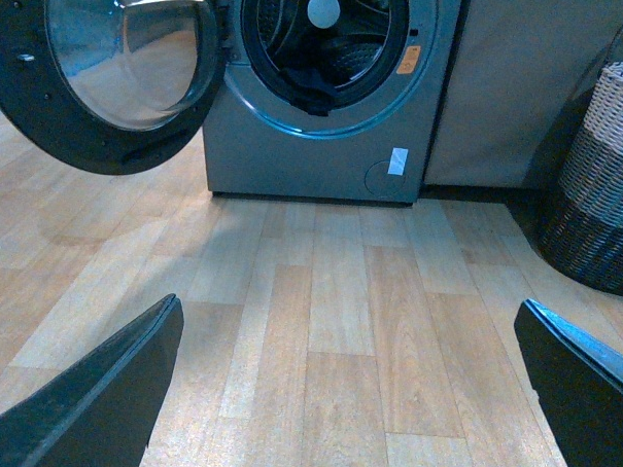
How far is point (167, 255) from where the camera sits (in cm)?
101.1

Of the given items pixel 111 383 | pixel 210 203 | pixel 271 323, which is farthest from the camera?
pixel 210 203

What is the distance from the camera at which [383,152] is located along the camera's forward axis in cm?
114.6

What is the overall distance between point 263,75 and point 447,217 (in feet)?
2.177

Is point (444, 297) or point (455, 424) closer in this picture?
point (455, 424)

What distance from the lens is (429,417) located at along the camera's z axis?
0.686 metres

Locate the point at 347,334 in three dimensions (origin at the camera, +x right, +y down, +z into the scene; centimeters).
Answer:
(7.3, 20.6, 83.6)

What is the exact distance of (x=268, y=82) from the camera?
3.417 feet

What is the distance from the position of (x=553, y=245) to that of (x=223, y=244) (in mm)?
856

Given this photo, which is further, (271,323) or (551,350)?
(271,323)

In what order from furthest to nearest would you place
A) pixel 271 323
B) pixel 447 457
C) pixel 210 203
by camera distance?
1. pixel 210 203
2. pixel 271 323
3. pixel 447 457

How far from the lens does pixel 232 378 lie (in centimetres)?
73.0

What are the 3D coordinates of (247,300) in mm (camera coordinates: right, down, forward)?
(-140, 148, 902)

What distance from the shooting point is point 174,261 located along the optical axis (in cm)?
99.1

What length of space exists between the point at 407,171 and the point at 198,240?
24.08 inches

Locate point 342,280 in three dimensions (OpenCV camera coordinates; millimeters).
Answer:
(73, 111, 974)

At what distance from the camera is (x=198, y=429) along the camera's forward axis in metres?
0.642

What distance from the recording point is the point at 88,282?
917 millimetres

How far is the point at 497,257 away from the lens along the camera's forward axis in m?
1.082

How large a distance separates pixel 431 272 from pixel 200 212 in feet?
2.151

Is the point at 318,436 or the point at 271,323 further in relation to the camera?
the point at 271,323

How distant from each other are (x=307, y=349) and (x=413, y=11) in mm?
780

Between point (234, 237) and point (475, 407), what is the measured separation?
0.683 metres
